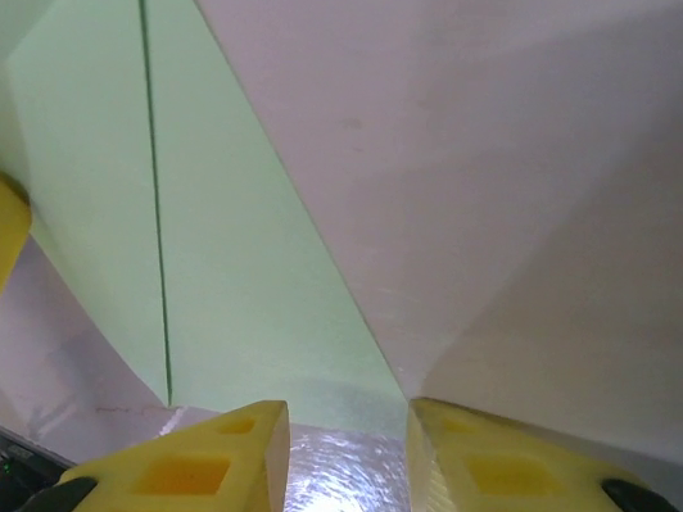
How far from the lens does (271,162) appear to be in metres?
0.079

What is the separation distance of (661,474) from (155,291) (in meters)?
0.108

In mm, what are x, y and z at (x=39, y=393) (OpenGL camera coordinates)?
(-162, -74, -269)

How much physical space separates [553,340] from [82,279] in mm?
131

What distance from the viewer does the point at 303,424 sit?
0.392 ft

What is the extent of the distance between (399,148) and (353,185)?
0.010 meters

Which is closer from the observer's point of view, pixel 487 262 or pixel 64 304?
pixel 487 262

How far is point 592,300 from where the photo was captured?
61 millimetres

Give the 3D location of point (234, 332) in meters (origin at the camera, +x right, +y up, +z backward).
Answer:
(-0.024, -0.017, -0.114)

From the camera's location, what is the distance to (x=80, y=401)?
0.748 feet

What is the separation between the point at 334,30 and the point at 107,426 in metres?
0.221

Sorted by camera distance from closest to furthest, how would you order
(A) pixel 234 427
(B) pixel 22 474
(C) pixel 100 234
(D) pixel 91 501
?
(D) pixel 91 501
(A) pixel 234 427
(C) pixel 100 234
(B) pixel 22 474

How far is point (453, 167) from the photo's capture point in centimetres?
6.2

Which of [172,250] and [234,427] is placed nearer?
[234,427]

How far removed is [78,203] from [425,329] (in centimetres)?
9.2

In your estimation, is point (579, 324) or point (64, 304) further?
point (64, 304)

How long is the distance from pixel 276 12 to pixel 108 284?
0.102m

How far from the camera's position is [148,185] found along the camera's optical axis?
0.333ft

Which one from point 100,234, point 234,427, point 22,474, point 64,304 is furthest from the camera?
point 22,474

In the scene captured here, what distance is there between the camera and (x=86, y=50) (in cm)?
8.9

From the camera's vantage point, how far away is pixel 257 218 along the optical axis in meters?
0.088

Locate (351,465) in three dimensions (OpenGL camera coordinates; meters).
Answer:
(0.002, -0.049, -0.118)

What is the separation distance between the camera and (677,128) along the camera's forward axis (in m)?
0.047
